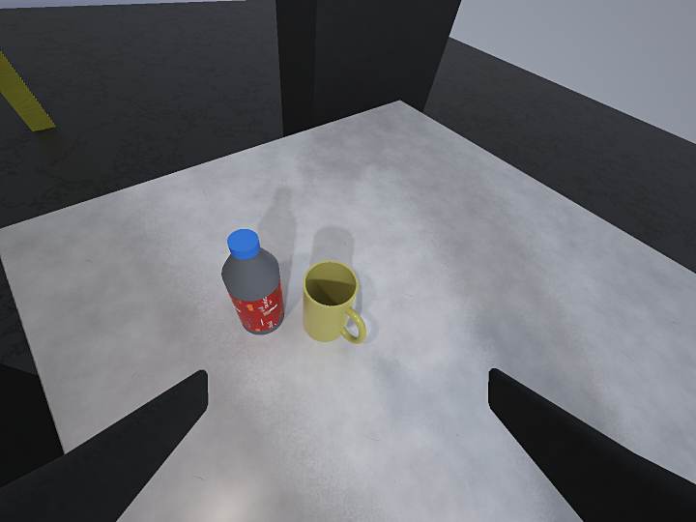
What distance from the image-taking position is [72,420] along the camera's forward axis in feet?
1.02

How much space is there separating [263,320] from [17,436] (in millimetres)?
611

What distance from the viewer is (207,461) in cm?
30.6

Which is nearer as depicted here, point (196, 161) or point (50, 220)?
point (50, 220)

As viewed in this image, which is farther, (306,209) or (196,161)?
(196,161)

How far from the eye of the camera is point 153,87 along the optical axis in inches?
81.91

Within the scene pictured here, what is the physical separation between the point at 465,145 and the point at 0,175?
2182mm

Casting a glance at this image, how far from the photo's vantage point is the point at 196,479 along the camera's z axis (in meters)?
0.30

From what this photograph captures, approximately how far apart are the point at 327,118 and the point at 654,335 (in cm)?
116.6

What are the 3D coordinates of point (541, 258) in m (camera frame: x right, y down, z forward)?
(0.402, -0.005, 0.568)

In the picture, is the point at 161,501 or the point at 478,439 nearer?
the point at 161,501

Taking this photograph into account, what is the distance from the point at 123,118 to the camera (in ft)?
5.91

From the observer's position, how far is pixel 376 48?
1.08 meters

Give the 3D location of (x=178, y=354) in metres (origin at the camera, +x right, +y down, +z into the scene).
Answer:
(-0.228, 0.125, 0.368)

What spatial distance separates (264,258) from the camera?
299 millimetres

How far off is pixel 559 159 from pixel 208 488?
9.703 feet

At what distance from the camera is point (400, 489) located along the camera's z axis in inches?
12.39
